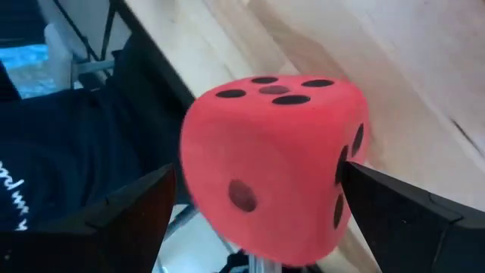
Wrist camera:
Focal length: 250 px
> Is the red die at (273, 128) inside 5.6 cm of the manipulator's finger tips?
yes
